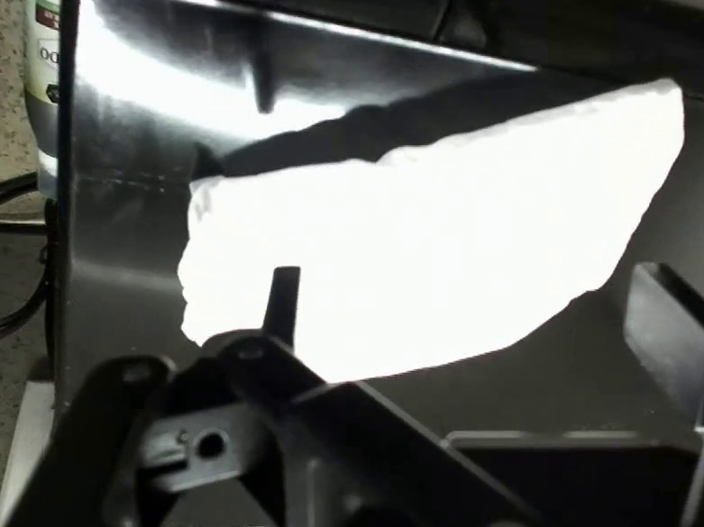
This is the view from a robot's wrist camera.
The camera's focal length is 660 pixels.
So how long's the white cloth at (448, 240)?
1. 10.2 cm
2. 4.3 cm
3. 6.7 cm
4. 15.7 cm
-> 4.
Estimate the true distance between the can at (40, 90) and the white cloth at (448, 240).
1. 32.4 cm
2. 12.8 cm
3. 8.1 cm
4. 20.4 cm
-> 1.
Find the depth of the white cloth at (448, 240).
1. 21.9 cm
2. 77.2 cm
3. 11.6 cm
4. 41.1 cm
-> 1.
